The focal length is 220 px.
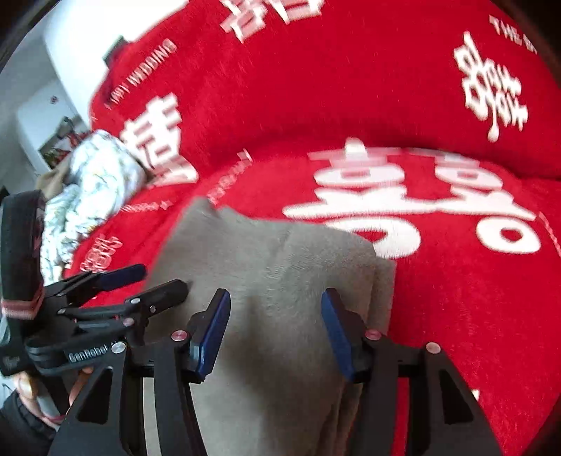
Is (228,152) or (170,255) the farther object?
(228,152)

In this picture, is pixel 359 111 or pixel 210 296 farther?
pixel 359 111

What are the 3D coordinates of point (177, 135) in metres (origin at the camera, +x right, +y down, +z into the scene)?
(-0.270, -0.289, 0.506)

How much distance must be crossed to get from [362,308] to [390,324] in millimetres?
43

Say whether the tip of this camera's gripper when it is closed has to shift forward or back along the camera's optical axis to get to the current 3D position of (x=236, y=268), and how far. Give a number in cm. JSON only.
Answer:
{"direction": "forward", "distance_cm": 4.4}

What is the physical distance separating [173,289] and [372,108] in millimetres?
373

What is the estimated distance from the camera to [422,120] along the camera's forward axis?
25.5cm

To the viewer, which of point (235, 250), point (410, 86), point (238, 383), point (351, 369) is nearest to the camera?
point (351, 369)

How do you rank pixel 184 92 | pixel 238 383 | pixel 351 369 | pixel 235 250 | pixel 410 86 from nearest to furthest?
pixel 351 369
pixel 238 383
pixel 235 250
pixel 410 86
pixel 184 92

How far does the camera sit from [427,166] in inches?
10.69

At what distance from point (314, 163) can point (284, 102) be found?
129 mm

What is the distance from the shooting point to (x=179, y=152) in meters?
0.52

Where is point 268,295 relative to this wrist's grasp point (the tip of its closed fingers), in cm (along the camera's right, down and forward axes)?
(-0.5, 0.2, 1.6)

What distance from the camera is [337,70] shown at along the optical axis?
0.27 metres

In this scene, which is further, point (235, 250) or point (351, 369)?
point (235, 250)

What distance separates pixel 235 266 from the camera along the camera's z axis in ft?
0.57

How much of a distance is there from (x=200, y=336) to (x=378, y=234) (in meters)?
0.19

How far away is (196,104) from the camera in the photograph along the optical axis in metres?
0.43

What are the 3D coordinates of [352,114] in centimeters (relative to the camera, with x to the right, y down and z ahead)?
(13.2, -21.3, 30.5)

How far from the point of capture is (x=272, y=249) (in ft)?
0.58

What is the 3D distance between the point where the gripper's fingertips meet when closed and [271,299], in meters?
0.01

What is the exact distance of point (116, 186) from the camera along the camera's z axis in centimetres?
53.9

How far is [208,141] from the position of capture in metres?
0.46

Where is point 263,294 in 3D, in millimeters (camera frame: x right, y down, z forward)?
(-8, 38, 147)

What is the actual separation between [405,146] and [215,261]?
14.78 inches

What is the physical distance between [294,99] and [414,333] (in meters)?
0.39

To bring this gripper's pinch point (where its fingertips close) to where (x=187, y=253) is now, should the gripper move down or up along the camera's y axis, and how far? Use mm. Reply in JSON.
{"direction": "up", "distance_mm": 23}
